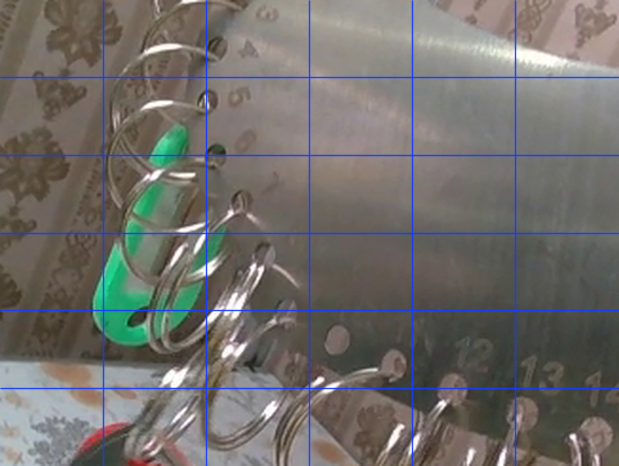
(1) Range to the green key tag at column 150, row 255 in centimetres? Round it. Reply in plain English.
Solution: Around 13cm.
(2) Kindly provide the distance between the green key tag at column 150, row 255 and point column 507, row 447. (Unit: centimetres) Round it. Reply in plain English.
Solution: Somewhere around 7cm.
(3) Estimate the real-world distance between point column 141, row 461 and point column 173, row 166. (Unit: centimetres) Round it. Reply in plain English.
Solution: That's roughly 5cm.
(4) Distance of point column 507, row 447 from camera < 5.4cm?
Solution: no
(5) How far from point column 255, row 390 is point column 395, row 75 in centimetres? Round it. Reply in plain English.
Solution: Looks like 75cm.
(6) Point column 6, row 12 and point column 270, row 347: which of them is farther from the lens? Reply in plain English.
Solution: That's point column 6, row 12.
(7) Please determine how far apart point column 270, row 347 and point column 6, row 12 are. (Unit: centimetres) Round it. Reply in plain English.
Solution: Around 61cm, point to point.
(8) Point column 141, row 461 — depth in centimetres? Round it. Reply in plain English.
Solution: It's about 12cm away.
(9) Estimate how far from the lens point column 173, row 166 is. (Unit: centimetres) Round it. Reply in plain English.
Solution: It's about 13cm away.
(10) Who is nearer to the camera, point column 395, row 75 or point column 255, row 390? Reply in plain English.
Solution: point column 395, row 75
